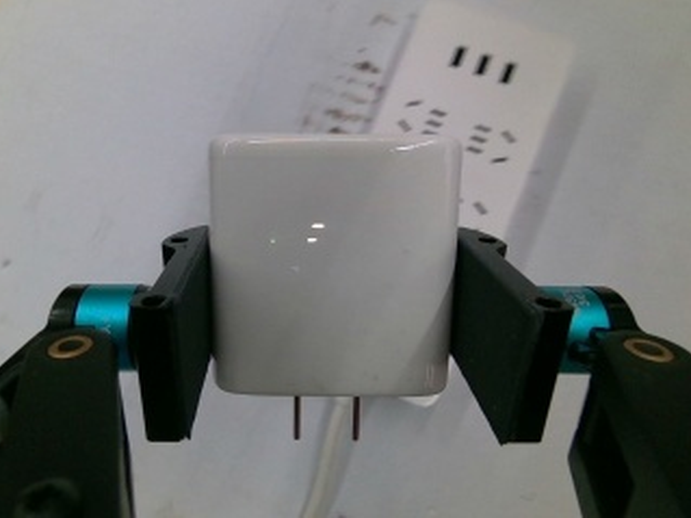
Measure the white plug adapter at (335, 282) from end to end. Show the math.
Real size ≈ 5.2 cm
Endpoints: (335, 137), (335, 395)
Apparent size = 395 - 137 = 258 px
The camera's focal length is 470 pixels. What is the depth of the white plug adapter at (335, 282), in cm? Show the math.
Distance = focal length · real size / apparent size = 470 · 5.2 / 258 = 9.5 cm
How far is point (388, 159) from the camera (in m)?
0.088
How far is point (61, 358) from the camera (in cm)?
6.9
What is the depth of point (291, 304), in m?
0.094
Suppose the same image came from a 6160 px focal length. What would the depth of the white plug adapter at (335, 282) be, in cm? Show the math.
Distance = focal length · real size / apparent size = 6160 · 5.2 / 258 = 124.2 cm
